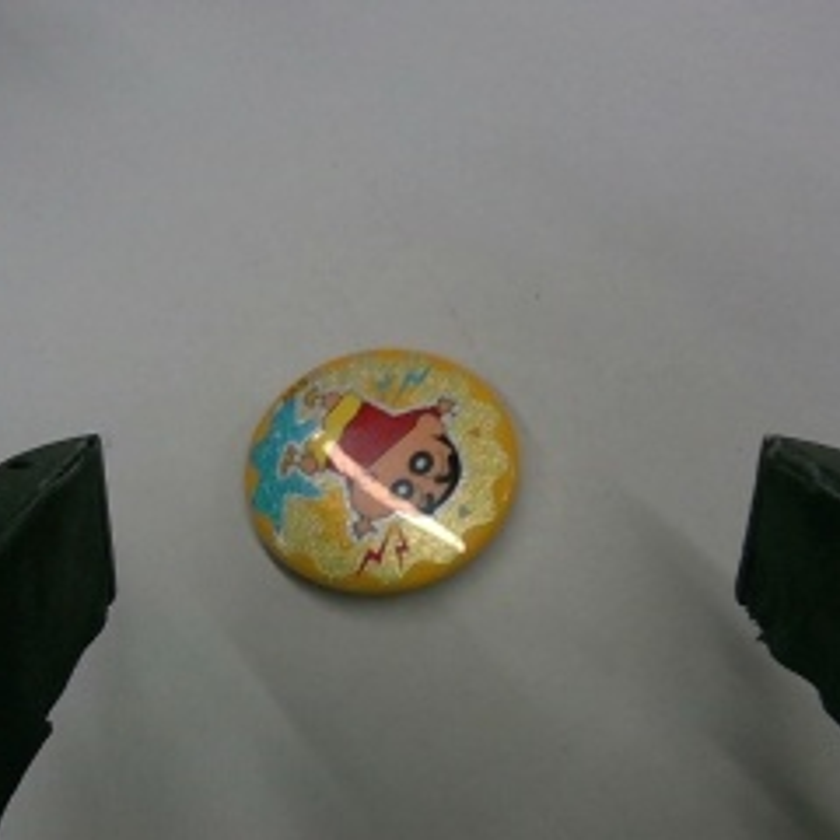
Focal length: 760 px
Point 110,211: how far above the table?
Measured up from the table, point 110,211 is at 0.0 cm.
